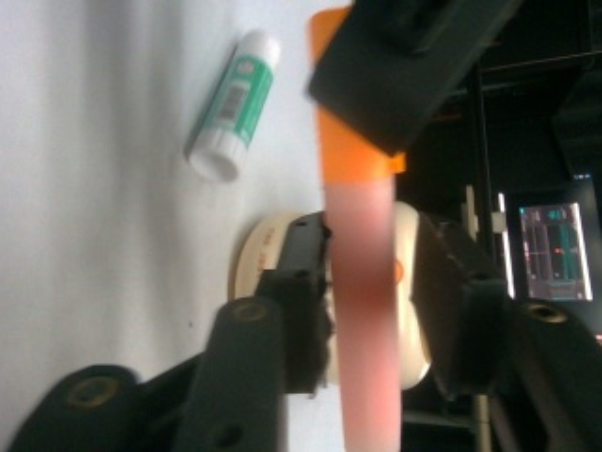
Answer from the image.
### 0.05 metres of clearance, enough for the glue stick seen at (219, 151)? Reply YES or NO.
YES

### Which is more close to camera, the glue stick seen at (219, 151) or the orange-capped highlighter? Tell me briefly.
The orange-capped highlighter is nearer.

